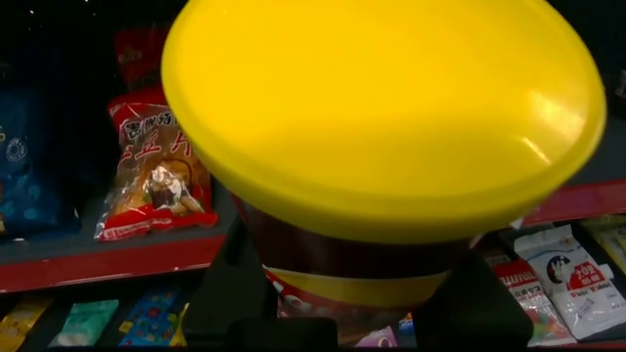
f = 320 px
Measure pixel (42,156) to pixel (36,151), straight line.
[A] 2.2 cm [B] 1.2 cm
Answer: [B] 1.2 cm
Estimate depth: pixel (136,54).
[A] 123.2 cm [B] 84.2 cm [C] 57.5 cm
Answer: [C] 57.5 cm
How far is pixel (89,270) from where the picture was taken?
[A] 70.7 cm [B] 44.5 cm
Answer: [B] 44.5 cm
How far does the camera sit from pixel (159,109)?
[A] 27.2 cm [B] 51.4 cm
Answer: [B] 51.4 cm
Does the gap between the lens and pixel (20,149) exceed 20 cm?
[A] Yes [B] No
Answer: [A] Yes
